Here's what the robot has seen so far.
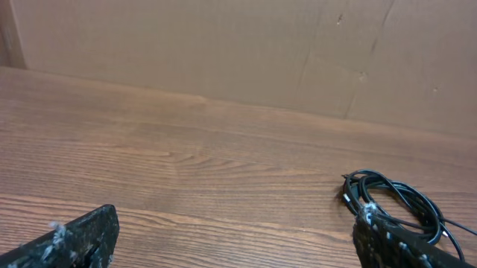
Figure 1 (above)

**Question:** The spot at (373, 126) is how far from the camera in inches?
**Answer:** 24

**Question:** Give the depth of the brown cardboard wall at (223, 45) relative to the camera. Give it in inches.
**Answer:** 22

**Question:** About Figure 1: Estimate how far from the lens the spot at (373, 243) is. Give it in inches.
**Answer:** 3

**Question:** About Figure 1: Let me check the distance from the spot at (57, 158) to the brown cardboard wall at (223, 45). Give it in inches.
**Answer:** 16

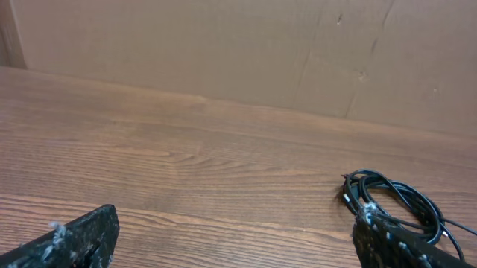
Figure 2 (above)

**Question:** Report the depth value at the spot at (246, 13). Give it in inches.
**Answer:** 21

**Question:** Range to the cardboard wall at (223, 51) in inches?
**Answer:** 22

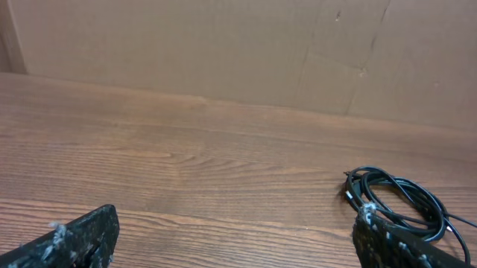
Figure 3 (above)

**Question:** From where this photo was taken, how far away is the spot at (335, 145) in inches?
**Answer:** 19

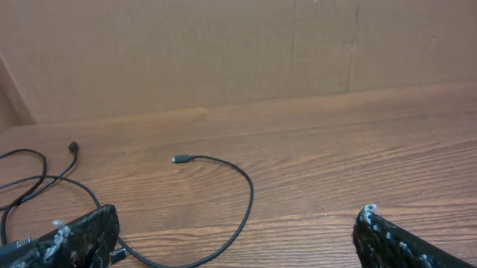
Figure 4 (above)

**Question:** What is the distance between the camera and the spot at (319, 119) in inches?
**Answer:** 20

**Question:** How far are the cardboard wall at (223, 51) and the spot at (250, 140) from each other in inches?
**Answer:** 9

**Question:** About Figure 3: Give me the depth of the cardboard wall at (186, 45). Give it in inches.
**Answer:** 22

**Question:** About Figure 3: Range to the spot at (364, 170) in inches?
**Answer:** 15

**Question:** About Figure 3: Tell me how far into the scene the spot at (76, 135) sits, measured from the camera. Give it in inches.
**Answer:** 16

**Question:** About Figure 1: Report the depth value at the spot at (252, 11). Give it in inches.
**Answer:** 21

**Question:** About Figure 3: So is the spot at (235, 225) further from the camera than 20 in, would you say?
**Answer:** no

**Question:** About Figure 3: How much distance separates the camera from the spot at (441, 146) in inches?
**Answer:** 21

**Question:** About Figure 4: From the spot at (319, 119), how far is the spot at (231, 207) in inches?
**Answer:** 11

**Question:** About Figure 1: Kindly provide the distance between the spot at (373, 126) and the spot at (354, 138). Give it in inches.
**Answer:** 5

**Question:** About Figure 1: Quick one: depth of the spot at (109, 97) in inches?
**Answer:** 21

